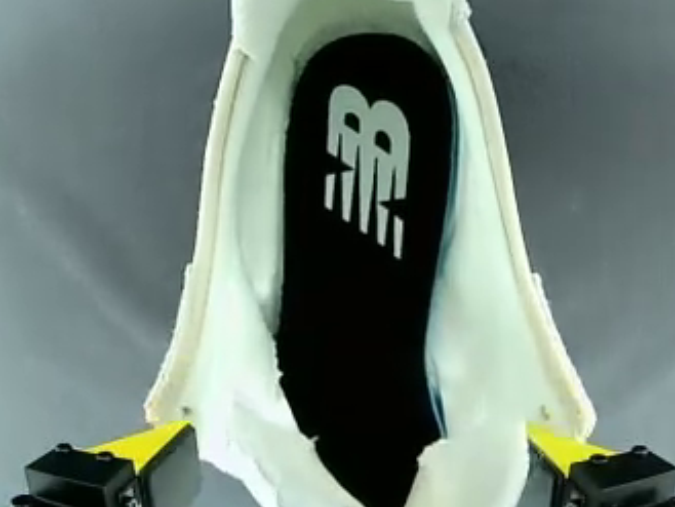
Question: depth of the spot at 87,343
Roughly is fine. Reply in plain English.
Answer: Seen from the camera, the spot at 87,343 lies at a depth of 22 centimetres.

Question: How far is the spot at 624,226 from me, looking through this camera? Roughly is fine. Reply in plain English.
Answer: The z-distance from the camera to the spot at 624,226 is 18 centimetres.

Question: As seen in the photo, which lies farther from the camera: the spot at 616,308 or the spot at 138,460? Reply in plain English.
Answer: Out of the spot at 616,308 and the spot at 138,460, the one further from the camera is the spot at 616,308.

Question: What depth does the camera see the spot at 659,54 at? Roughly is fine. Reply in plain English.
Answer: The camera is separated from the spot at 659,54 by 16 centimetres.

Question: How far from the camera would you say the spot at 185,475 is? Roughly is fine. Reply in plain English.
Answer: From the lens, the spot at 185,475 is about 9 centimetres away.

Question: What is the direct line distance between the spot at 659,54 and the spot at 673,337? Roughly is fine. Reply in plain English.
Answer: A straight line from the spot at 659,54 to the spot at 673,337 would be 16 centimetres long.

